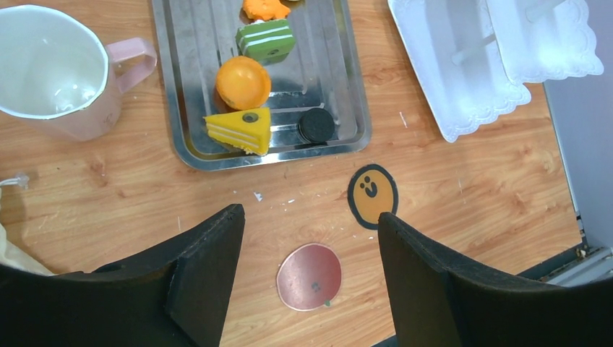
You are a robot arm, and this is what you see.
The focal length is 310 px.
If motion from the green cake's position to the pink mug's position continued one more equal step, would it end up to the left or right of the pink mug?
left
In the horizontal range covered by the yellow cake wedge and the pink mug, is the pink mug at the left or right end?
left
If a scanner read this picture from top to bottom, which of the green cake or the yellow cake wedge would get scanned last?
the yellow cake wedge
